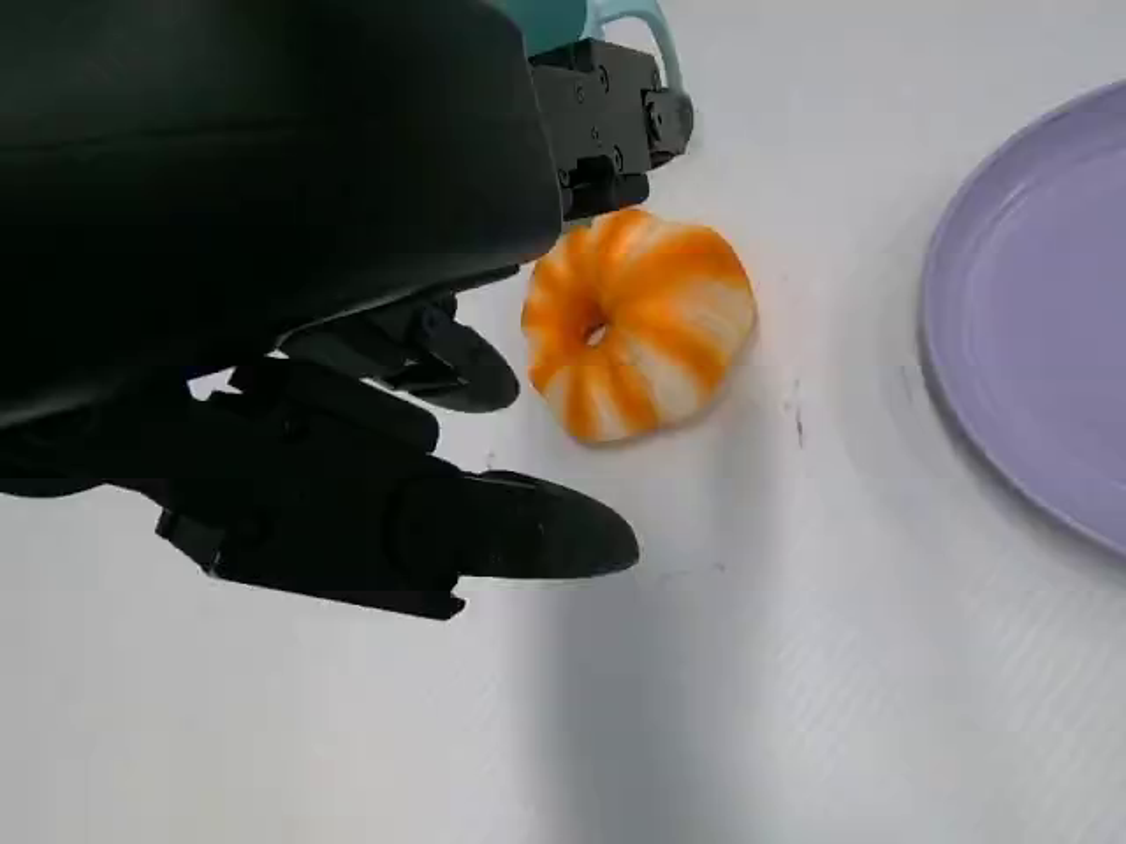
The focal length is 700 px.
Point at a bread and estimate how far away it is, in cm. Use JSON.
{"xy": [637, 320], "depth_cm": 28.3}
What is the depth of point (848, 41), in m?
0.35
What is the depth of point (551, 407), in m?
0.32
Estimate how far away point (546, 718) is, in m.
0.28
